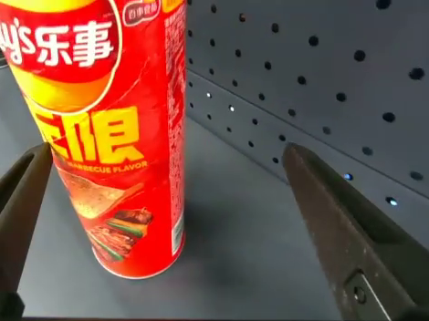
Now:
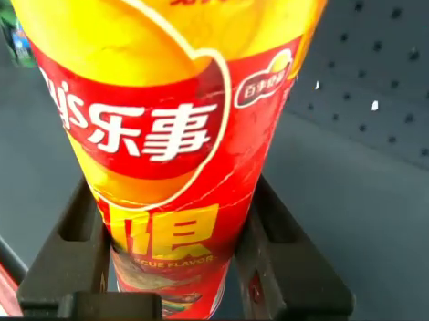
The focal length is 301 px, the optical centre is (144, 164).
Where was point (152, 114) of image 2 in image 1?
moved
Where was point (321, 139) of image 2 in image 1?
[232, 167]
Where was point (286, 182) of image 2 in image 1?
hidden
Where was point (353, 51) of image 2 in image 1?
[251, 69]
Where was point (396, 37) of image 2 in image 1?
[284, 56]
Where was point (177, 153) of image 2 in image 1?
moved
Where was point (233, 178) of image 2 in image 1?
on the gripper
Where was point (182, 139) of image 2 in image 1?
moved
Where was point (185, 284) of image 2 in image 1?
on the gripper
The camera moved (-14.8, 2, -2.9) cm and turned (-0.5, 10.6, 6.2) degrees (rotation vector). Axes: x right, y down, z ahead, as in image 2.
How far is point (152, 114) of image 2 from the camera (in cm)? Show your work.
Same point in image 1: it moved, so can't triangulate
Depth by eye ≈ 5.2 cm
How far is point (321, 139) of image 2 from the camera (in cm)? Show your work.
Same point in image 1: (232, 167)
Lens distortion: small
Without the rotation = (232, 167) rotated by (0.5, -10.6, -6.2) degrees = (174, 158)
Shift in x = 174 − 321 = -147 px
Pixels from centre = 174 − 144 = 30 px
Depth = (focal length × move right − pixels from centre × move ahead) / shift = (301 × (-14.8) − 30 × (-2.9)) / (-147) = (-4454.8 − (-87)) / (-147) = -4367.8 / (-147) = 29.7 cm
